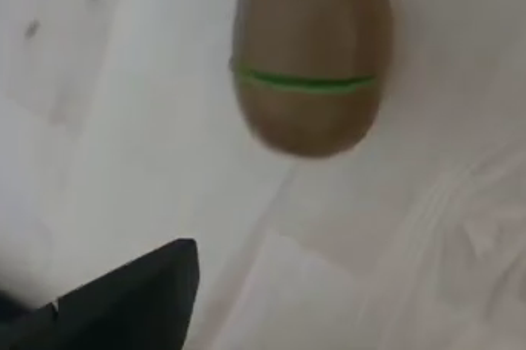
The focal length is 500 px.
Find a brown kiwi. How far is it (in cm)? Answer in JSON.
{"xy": [313, 48], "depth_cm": 13.8}
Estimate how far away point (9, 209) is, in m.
0.245
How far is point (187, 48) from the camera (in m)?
0.194
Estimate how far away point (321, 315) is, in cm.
22.9
